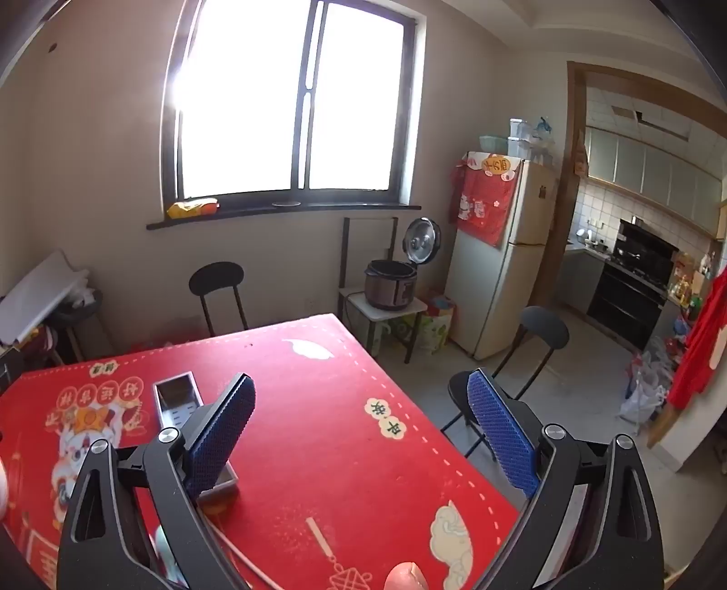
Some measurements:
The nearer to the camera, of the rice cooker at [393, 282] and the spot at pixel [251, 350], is the spot at pixel [251, 350].
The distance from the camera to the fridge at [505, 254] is 1.5 m.
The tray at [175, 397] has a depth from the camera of 0.5 m.
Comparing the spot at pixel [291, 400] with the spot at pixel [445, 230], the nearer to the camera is the spot at pixel [291, 400].
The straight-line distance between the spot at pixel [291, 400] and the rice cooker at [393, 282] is 1.0 m.
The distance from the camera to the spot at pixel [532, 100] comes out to 1.4 m.
